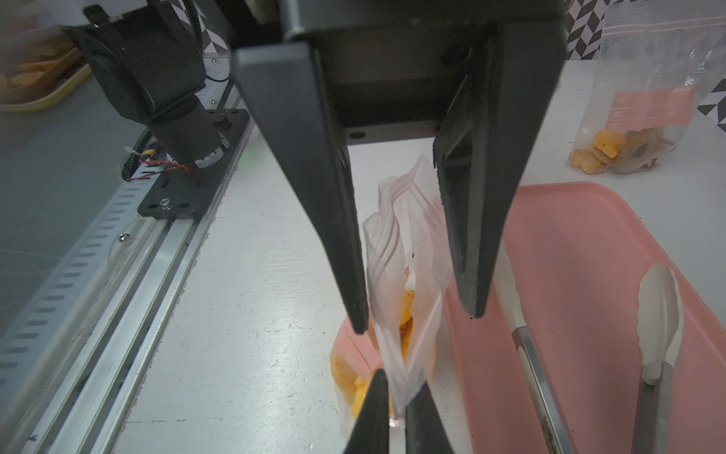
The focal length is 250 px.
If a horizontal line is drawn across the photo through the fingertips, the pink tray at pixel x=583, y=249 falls above it.
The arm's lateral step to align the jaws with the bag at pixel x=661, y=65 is 30.1 cm right.
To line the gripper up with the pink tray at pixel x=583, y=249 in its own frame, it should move 21.4 cm right and 4.6 cm down.
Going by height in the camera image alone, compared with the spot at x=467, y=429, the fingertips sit higher.
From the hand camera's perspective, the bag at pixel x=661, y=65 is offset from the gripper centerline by 12.0 cm up.
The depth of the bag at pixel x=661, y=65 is 27.4 cm.
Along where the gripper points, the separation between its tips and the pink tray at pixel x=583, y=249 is 17.5 cm.
